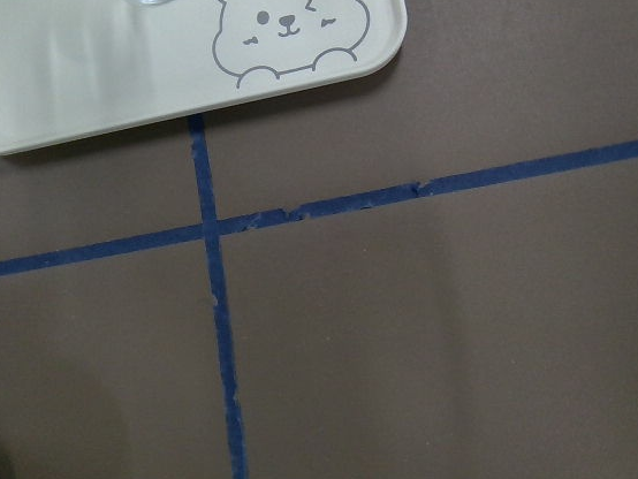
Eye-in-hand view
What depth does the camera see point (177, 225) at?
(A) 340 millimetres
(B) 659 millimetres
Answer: (A)
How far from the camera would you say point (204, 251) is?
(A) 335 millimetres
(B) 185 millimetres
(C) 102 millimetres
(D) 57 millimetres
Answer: (A)
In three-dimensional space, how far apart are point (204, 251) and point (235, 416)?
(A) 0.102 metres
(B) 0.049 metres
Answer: (A)
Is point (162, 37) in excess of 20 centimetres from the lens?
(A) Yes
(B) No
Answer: (A)
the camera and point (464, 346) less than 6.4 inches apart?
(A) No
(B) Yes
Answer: (A)
